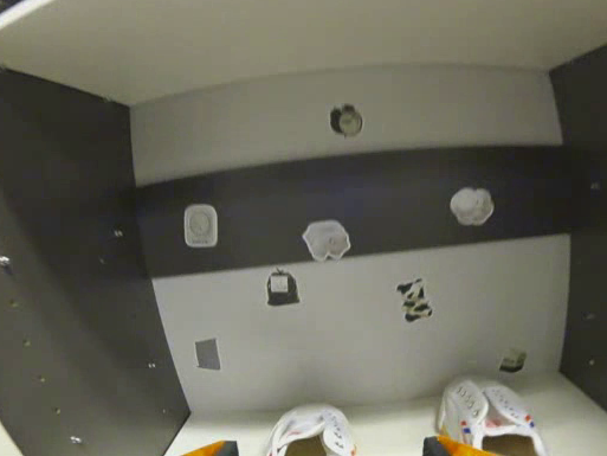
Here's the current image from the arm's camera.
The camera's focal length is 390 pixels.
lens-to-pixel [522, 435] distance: 22 centimetres.
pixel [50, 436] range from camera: 18 centimetres.
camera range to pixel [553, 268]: 38 centimetres.
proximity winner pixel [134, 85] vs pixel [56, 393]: Pixel [56, 393].
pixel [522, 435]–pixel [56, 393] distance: 36 centimetres.
